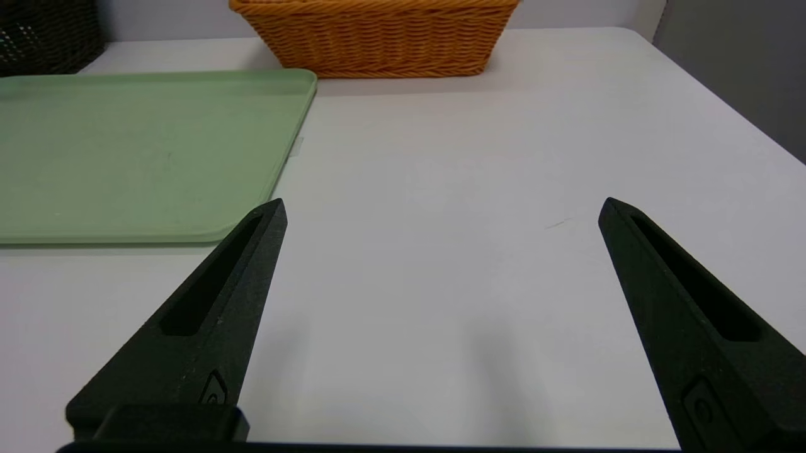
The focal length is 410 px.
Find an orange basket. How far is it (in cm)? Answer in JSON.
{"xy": [342, 38], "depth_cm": 41.2}
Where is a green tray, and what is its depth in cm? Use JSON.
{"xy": [143, 155], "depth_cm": 33.9}
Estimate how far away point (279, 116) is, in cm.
37.9
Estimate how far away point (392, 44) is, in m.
0.416
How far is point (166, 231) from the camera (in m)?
0.269
